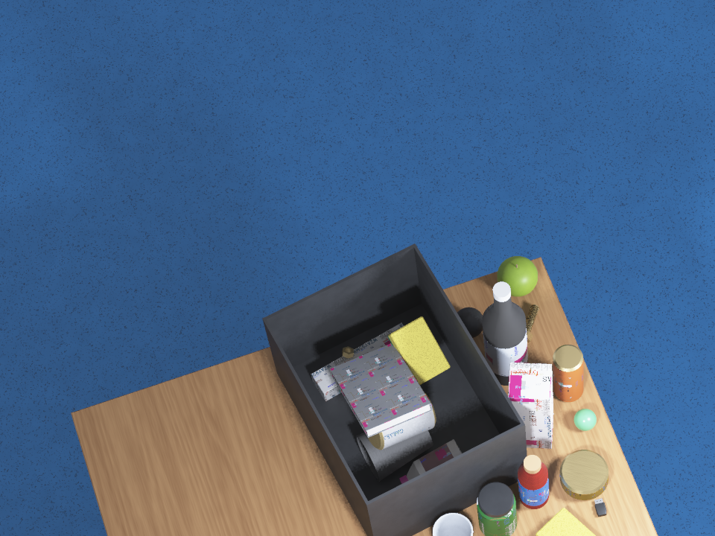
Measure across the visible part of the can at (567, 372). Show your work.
True size ~ 5.1 cm
Endpoints: (553, 373), (583, 372)
Size in the image = sqrt((583 - 553)**2 + (373 - 372)**2) = 30 px
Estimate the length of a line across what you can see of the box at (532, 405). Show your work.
True size ~ 6.7 cm
Endpoints: (513, 405), (553, 405)
Size in the image = 553 - 513 = 40 px
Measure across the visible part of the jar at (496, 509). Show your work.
True size ~ 6.5 cm
Endpoints: (477, 509), (515, 509)
Size in the image = 515 - 477 = 38 px
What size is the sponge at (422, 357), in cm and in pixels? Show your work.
True size ~ 10.2 cm
Endpoints: (404, 325), (433, 376)
Size in the image = sqrt((433 - 404)**2 + (376 - 325)**2) = 59 px
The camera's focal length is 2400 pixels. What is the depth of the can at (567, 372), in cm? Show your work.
Depth = focal length * true size / size in the image = 2400 * 5.1 / 30 = 408.0 cm
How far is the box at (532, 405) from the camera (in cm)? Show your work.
Depth = focal length * true size / size in the image = 2400 * 6.7 / 40 = 402.0 cm
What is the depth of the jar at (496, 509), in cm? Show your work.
Depth = focal length * true size / size in the image = 2400 * 6.5 / 38 = 410.5 cm
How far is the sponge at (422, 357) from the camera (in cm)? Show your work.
Depth = focal length * true size / size in the image = 2400 * 10.2 / 59 = 414.9 cm
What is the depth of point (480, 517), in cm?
411.8
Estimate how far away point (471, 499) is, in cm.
419.0
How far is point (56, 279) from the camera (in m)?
5.511
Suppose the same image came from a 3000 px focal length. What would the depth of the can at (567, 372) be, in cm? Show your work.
Depth = focal length * true size / size in the image = 3000 * 5.1 / 30 = 510.0 cm
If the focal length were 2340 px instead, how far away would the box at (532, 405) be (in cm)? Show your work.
Depth = focal length * true size / size in the image = 2340 * 6.7 / 40 = 391.9 cm
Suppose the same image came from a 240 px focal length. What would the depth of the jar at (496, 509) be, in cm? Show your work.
Depth = focal length * true size / size in the image = 240 * 6.5 / 38 = 41.1 cm
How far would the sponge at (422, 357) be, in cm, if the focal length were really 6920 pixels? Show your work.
Depth = focal length * true size / size in the image = 6920 * 10.2 / 59 = 1196.3 cm
